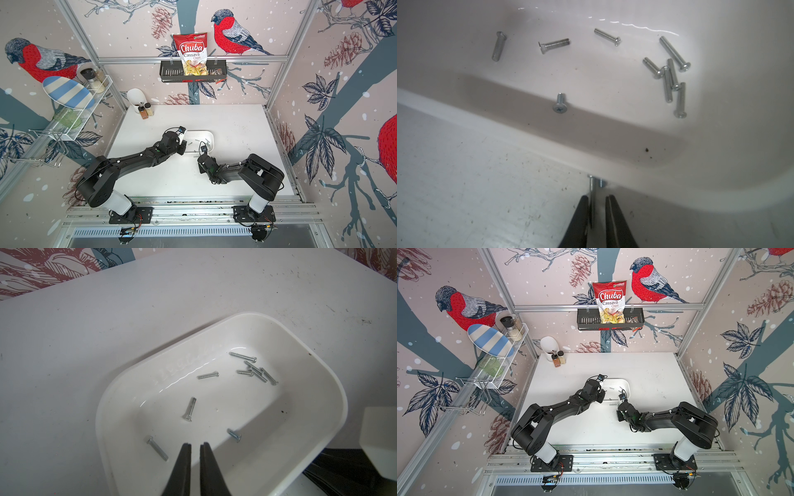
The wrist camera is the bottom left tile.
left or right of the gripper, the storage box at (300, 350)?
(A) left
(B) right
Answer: B
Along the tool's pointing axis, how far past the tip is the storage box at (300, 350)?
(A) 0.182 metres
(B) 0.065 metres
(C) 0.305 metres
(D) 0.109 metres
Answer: D
